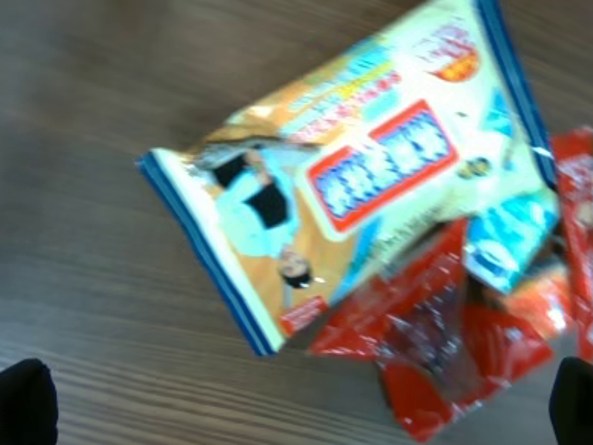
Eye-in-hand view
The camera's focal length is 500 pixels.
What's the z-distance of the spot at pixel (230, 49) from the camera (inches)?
11.3 inches
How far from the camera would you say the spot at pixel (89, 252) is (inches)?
11.5 inches
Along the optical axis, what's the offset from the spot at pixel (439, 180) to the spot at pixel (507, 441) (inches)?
3.8 inches
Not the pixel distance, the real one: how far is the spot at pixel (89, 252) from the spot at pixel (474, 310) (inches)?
9.5 inches
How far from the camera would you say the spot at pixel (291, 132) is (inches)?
11.0 inches
